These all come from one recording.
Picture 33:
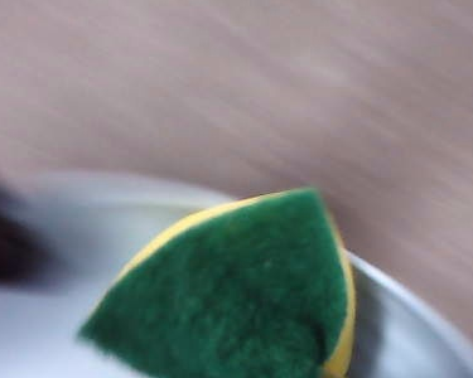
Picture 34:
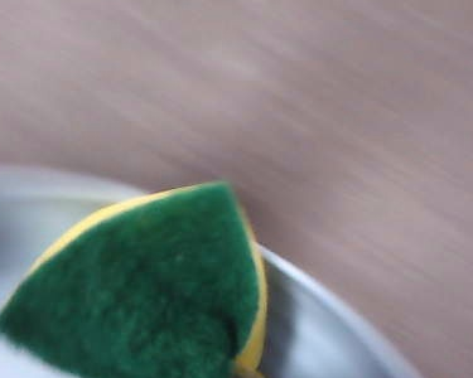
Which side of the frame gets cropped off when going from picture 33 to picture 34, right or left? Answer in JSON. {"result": "left"}
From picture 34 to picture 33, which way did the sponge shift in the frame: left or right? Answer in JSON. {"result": "right"}
